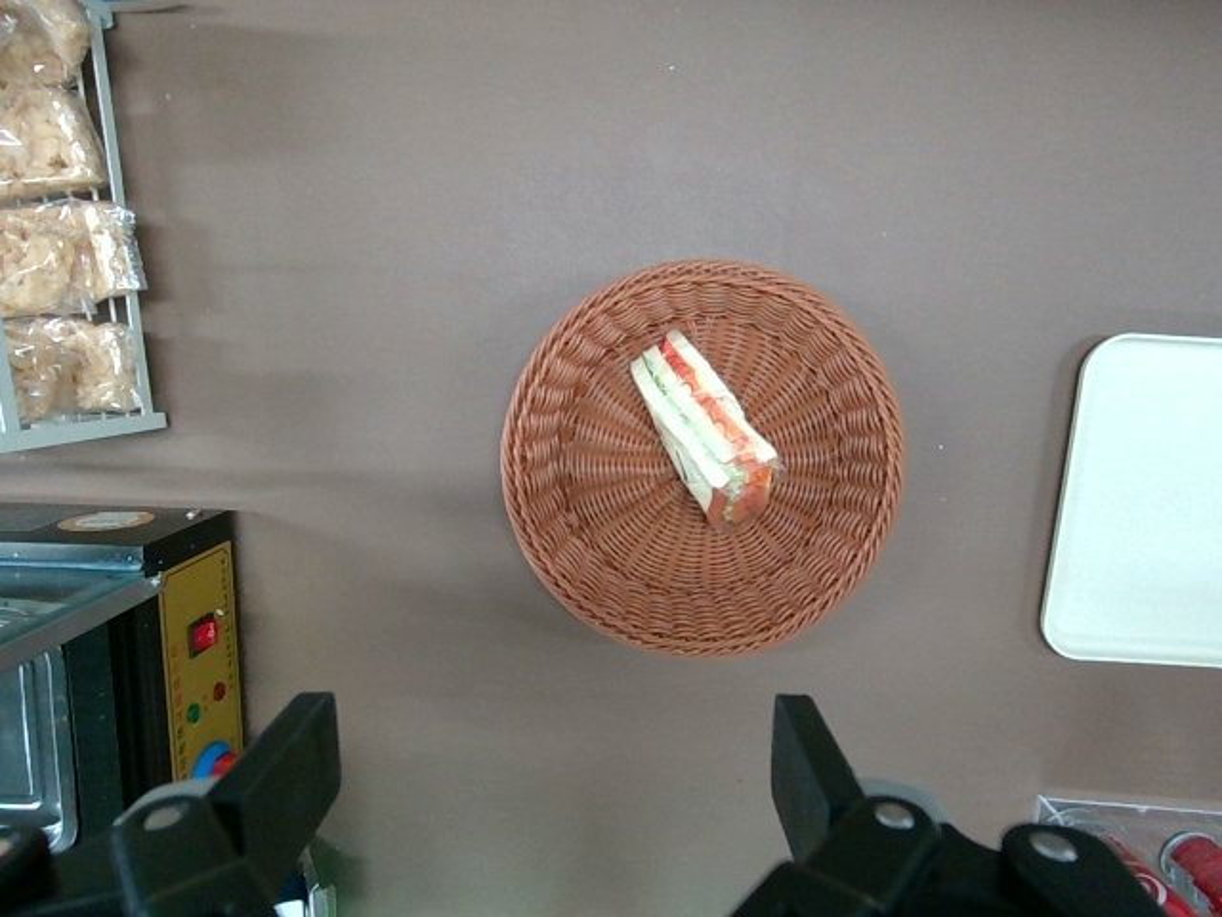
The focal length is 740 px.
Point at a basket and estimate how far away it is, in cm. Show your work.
Position in the image: (617, 539)
Endpoints: (501, 458), (902, 458)
Size in pixels = 902 - 501 = 401 px
Actual size ≈ 29.5 cm
Depth = focal length · actual size / size in pixels = 740 · 29.5 / 401 = 54.4 cm
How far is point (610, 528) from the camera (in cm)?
58.7
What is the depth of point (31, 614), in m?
0.429
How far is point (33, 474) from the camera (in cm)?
60.4
